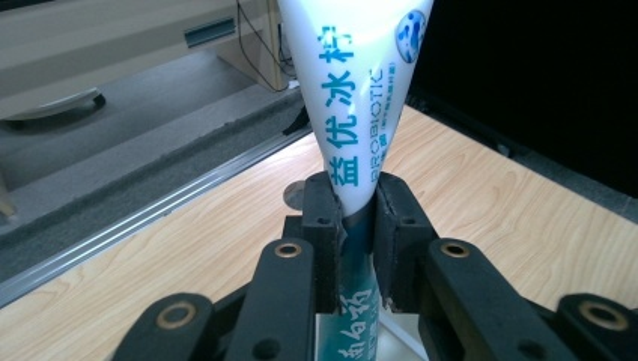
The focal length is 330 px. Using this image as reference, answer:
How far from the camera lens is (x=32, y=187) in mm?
1214

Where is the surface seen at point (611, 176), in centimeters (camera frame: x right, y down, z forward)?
(92.1, -1.3, 102.1)

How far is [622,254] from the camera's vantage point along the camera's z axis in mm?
341

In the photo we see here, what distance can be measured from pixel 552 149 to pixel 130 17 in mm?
1496

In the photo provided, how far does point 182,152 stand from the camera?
1358 millimetres

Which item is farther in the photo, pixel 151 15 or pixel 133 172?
pixel 133 172

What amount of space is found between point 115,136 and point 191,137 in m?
0.342

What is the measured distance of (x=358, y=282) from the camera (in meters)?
0.098

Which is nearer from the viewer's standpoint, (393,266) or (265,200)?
(393,266)

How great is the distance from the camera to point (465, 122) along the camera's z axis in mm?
1384

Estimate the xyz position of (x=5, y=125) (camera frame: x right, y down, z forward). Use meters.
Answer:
(-1.412, -0.248, 1.459)

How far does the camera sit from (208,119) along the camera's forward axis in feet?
4.910

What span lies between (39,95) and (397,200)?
131.9cm

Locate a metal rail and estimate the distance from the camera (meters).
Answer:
(149, 211), 1.146 meters

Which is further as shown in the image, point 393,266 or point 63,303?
point 63,303

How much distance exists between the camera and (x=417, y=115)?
1.682ft

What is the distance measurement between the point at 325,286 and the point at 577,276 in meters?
0.361

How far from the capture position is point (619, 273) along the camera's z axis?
327 millimetres
